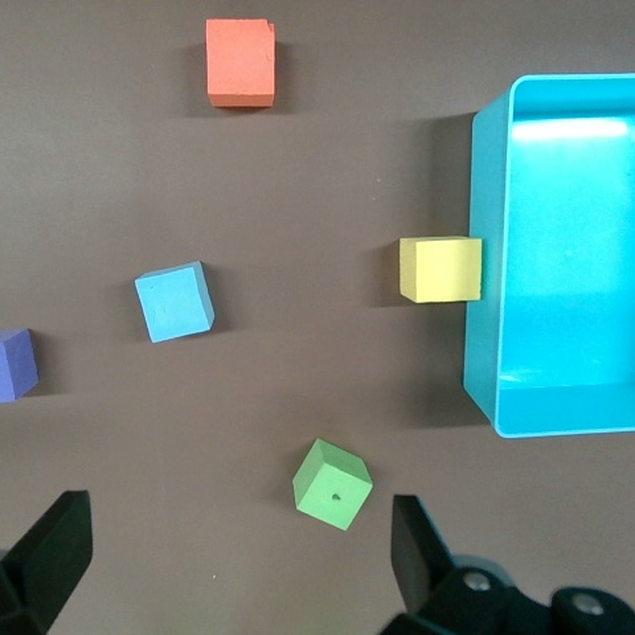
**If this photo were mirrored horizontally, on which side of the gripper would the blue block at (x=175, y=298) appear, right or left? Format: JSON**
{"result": "right"}

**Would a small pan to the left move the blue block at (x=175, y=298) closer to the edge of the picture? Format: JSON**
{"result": "no"}

